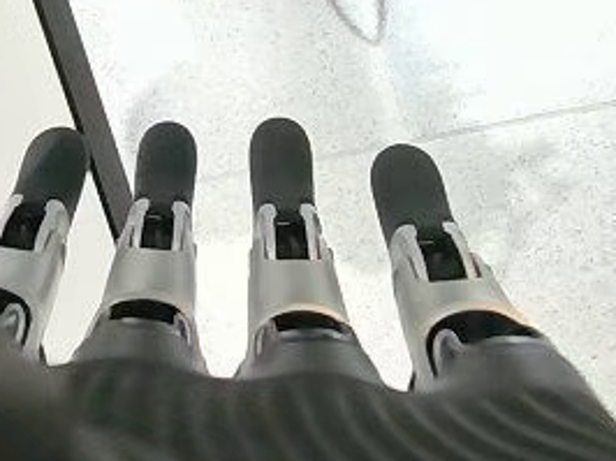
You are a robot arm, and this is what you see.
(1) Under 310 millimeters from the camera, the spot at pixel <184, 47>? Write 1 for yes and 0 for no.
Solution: 0
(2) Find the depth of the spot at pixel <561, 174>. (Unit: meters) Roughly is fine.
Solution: The spot at pixel <561, 174> sits about 0.56 meters away.
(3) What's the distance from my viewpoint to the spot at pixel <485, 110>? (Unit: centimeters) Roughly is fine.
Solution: It's roughly 55 centimeters from the lens.
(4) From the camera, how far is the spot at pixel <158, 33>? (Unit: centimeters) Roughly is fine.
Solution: It's 55 centimeters away.
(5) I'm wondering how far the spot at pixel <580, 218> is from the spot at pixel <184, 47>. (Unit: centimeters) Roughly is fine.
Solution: Looks like 33 centimeters.
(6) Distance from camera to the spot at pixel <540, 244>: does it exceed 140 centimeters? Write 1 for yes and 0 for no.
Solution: 0
